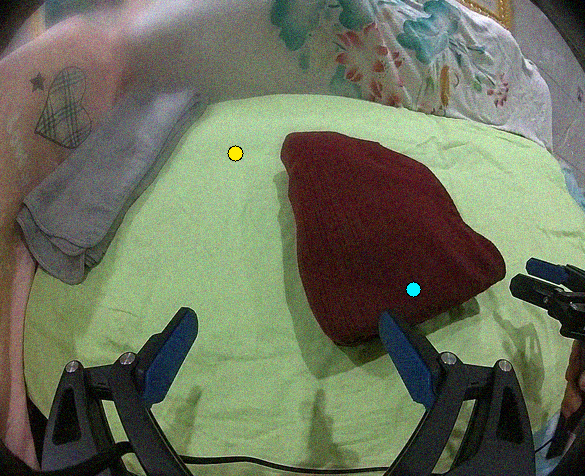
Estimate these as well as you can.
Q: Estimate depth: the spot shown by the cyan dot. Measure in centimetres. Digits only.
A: 16.4
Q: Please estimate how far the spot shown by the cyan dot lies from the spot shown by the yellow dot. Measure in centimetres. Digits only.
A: 34.4
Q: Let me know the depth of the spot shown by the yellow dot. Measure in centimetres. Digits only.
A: 37.5
